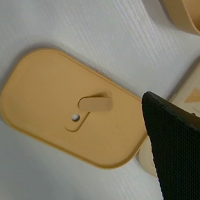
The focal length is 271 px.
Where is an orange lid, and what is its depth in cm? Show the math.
Location: (74, 109)
Edges: (54, 147), (98, 72)
Apparent size = sqrt((98 - 54)^2 + (147 - 72)^2) = 87 px
Physical size: about 10.3 cm
Depth = focal length * physical size / apparent size = 271 * 10.3 / 87 = 32.1 cm
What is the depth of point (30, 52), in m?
0.29
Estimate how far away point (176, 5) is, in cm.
28.3
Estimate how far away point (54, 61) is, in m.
0.29
